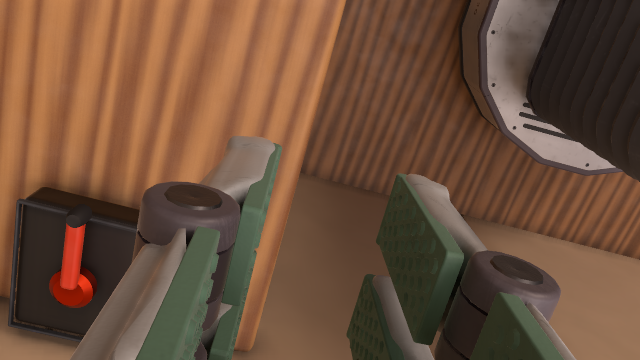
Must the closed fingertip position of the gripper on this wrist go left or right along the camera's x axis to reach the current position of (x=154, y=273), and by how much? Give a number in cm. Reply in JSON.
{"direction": "left", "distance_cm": 2.0}

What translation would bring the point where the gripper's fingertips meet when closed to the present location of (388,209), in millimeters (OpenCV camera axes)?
(18, -16, 11)

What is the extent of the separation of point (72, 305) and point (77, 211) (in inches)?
5.00

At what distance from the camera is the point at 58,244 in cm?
64.1

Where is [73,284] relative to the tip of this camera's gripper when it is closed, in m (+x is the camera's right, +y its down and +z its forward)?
(-0.285, 0.098, 0.489)

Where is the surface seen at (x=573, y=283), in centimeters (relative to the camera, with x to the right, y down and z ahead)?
(61.6, 25.1, 129.3)

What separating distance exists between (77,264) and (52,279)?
0.05 meters

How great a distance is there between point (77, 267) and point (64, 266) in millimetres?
14

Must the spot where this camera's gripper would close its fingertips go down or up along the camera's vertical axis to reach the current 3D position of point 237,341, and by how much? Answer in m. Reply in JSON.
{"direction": "down", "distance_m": 0.203}

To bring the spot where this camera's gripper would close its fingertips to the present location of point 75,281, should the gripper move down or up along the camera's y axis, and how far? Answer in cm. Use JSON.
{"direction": "down", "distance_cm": 9.4}

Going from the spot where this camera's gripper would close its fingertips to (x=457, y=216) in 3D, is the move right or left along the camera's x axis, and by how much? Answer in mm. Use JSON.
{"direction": "right", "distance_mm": 30}

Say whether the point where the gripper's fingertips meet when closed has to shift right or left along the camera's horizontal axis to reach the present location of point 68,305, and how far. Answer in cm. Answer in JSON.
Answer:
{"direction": "left", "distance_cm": 29.9}

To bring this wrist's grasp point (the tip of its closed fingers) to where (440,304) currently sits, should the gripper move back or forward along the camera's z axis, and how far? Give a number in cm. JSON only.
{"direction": "back", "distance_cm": 2.9}

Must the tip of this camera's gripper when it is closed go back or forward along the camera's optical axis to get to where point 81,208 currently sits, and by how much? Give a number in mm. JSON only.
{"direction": "forward", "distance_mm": 466}

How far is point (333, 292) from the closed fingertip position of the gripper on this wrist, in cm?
86.3

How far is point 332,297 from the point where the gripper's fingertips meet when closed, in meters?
0.85

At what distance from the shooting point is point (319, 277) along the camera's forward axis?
3.301ft

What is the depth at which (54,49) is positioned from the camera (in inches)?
24.01

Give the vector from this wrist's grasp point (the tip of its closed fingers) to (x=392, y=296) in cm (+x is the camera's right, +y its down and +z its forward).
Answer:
(1.9, 0.7, 0.9)

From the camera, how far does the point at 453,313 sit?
3.72 inches
